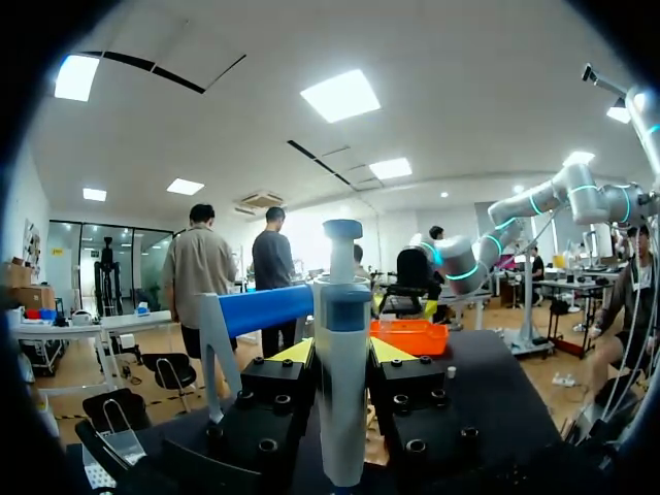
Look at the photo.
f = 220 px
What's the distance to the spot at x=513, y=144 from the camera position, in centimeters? 211.9 cm
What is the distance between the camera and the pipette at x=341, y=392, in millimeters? 88 mm
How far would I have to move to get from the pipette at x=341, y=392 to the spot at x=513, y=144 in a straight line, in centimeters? 366.0 cm
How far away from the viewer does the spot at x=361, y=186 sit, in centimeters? 406.9 cm
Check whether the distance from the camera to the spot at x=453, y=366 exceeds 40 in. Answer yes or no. no
